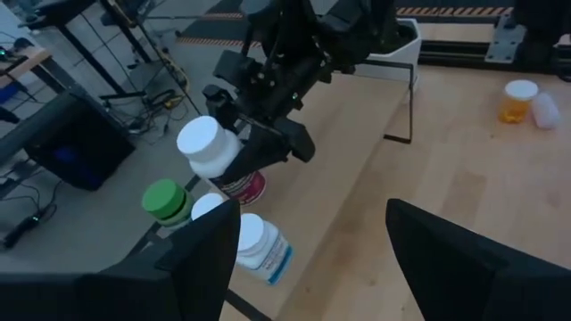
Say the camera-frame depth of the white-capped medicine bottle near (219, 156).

That's 32.2 cm.

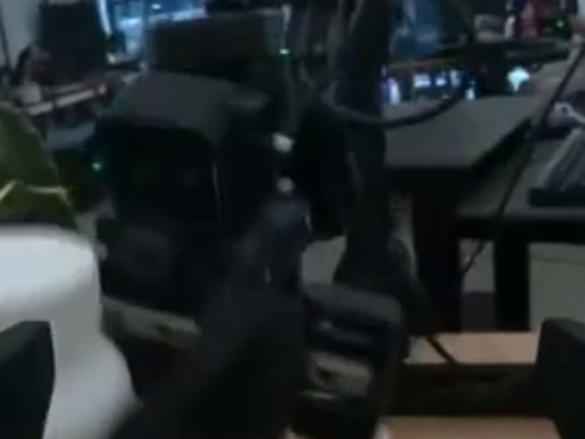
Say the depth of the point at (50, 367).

That's 10.3 cm.

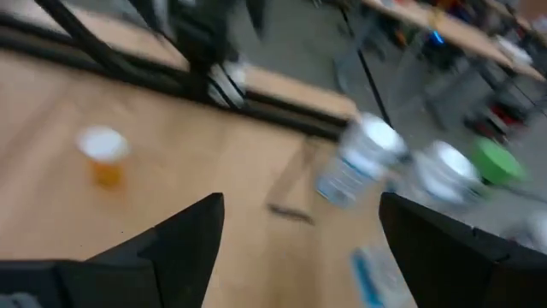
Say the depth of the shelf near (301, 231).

That's 41.1 cm.

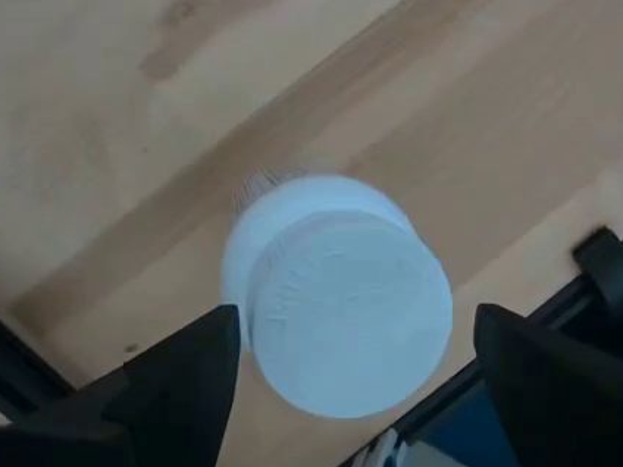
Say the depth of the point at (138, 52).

That's 20.5 cm.

